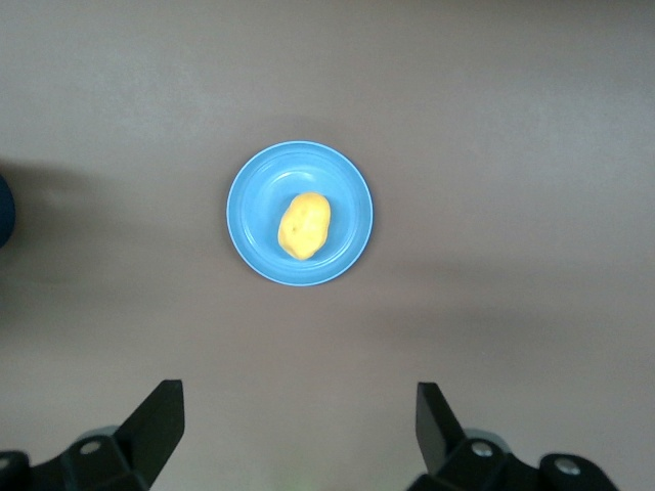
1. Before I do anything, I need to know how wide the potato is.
about 6.2 centimetres
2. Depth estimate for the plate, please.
about 55.2 centimetres
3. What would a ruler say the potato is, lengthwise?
about 8.9 centimetres
